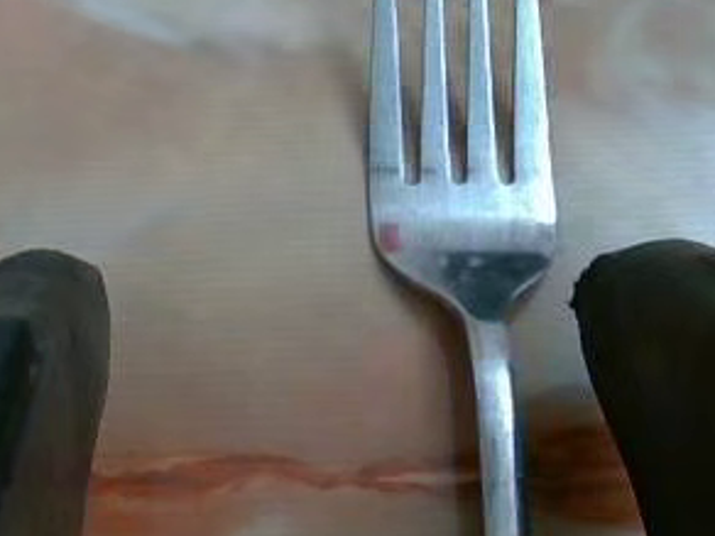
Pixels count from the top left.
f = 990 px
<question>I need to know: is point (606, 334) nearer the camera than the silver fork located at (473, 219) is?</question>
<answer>Yes.</answer>
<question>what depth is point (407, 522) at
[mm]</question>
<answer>106 mm.</answer>
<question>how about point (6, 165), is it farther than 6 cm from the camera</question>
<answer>Yes.</answer>
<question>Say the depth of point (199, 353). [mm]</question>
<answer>115 mm.</answer>
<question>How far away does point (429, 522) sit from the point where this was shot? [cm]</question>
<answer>10.6 cm.</answer>
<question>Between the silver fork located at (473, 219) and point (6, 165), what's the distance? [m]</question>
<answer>0.063 m.</answer>
